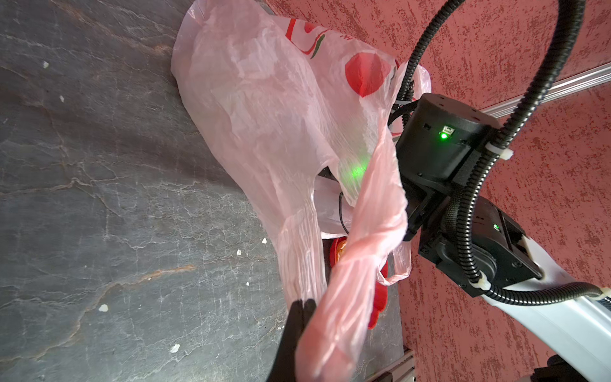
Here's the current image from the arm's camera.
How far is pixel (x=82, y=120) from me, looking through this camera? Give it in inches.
Looks like 8.1 in.
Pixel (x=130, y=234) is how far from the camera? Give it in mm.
That's 217 mm.
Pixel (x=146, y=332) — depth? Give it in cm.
21.2 cm from the camera.
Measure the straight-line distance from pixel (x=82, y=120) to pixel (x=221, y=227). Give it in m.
0.172 m
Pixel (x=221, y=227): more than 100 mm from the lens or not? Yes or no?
Yes
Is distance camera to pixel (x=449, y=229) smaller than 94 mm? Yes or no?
No
